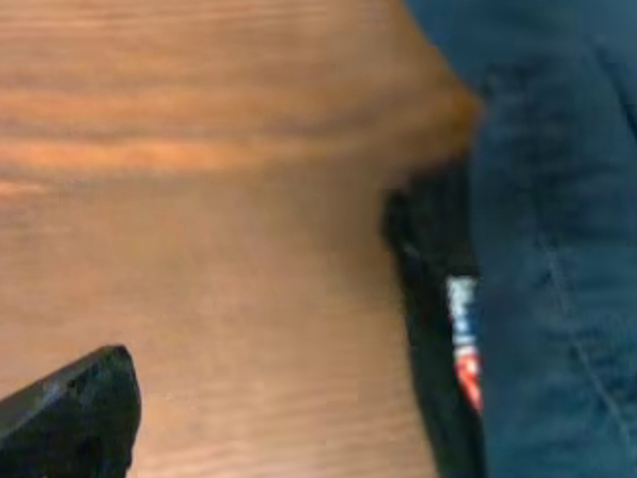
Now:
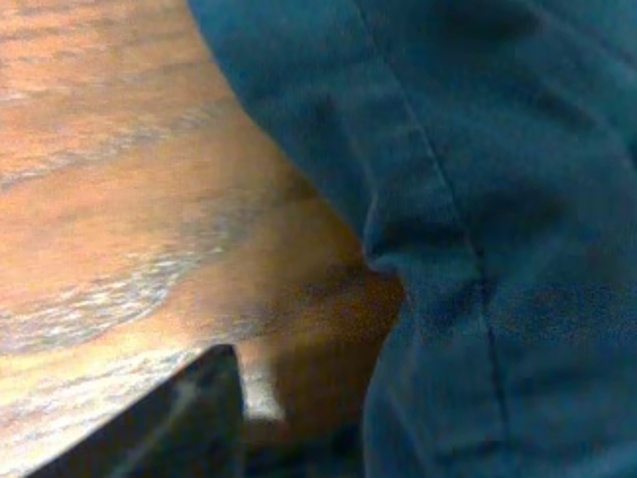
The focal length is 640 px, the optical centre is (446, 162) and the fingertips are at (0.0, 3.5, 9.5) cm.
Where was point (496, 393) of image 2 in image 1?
[526, 181]
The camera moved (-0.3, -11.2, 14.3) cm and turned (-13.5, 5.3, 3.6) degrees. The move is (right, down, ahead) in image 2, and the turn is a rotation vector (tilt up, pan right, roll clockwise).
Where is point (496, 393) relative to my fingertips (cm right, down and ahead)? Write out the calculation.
Match in image 1: (526, 181)
Lens distortion: small
Corrected for the turn = (526, 181) rotated by (13.5, -5.3, -3.6) degrees = (463, 25)
Disparity in y = 25 − 393 = -368 px
Pixels from centre = 25 − 162 = -137 px
Depth = (focal length × move down − pixels from centre × move ahead) / disparity = (640 × (-11.2) − (-137) × 14.3) / (-368) = (-7168 − (-1959.1)) / (-368) = -5208.9 / (-368) = 14.2 cm
Right of the camera = (x − centre x) × depth / focal length = (496 − 446) × 14.2 / 640 = 1.1 cm
Down from the camera = (y − centre y) × depth / focal length = (393 − 162) × 14.2 / 640 = 5.1 cm
From the fingertips = (right, down, depth) − fingertips = (1.1, 5.1, 14.2) − (0.0, 3.5, 9.5) = (1.1, 1.6, 4.7) cm
Would the fingertips close on that exact spot? no
